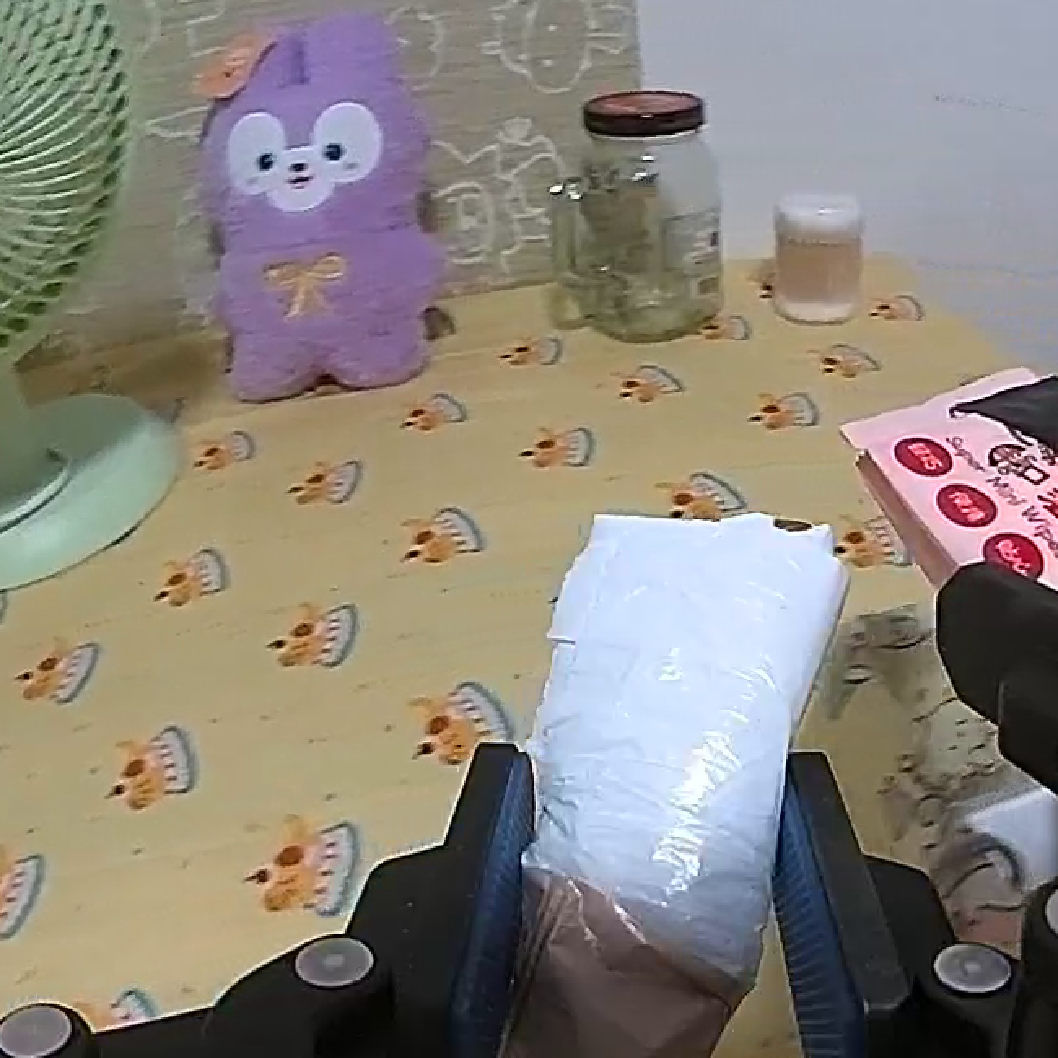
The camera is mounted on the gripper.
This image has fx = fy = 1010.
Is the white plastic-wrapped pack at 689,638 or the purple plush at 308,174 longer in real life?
The purple plush
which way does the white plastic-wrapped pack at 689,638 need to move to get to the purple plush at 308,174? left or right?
Left
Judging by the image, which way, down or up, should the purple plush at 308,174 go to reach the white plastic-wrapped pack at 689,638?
Down
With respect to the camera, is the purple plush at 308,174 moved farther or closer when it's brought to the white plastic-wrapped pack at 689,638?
Closer
